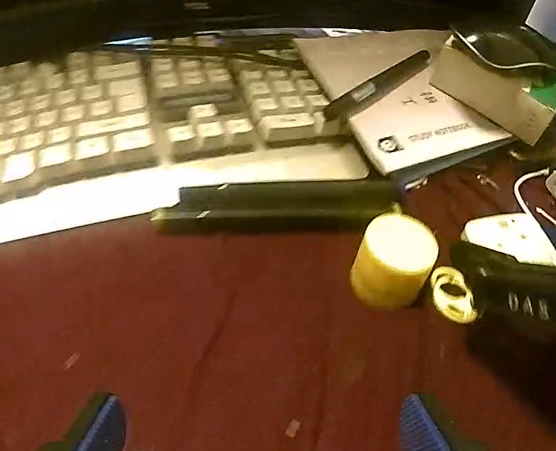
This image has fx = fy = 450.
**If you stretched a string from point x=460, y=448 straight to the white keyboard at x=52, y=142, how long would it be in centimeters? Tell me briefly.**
Somewhere around 26.5 cm.

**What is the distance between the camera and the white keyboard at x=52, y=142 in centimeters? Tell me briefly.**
About 25.0 cm.

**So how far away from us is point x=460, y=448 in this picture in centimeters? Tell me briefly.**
8.1 cm from the camera.

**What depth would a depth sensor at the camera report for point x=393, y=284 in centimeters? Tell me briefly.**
Somewhere near 21.3 cm.

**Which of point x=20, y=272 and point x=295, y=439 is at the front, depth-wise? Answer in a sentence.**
Point x=295, y=439 is closer to the camera.

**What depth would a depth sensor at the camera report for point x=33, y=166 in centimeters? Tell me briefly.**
About 23.8 cm.

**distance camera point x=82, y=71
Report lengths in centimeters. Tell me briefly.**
About 28.9 cm from the camera.

